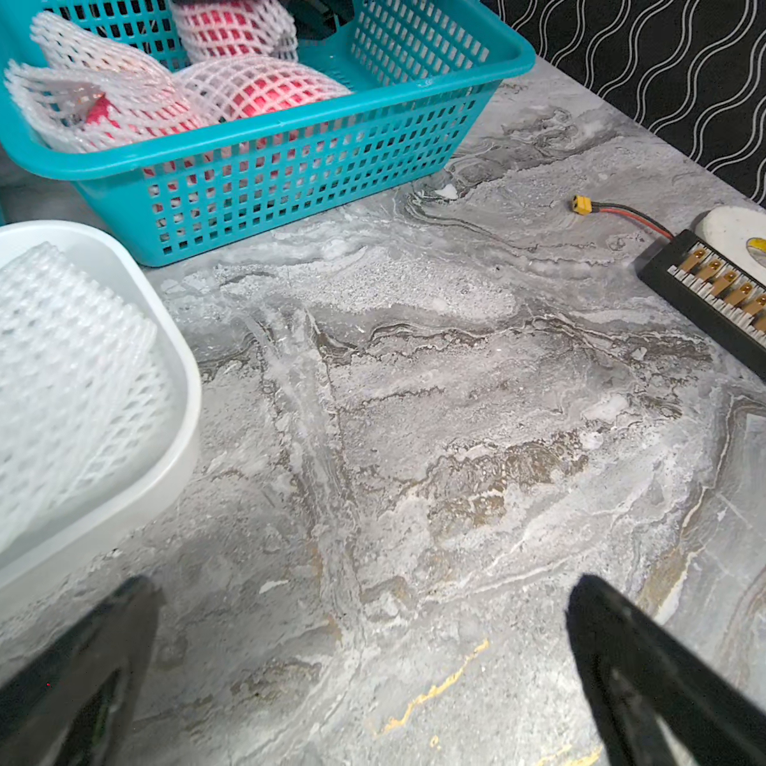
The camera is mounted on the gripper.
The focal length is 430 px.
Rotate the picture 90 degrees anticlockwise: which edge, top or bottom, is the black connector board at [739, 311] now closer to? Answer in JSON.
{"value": "top"}
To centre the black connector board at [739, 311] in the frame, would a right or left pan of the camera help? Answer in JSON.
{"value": "right"}
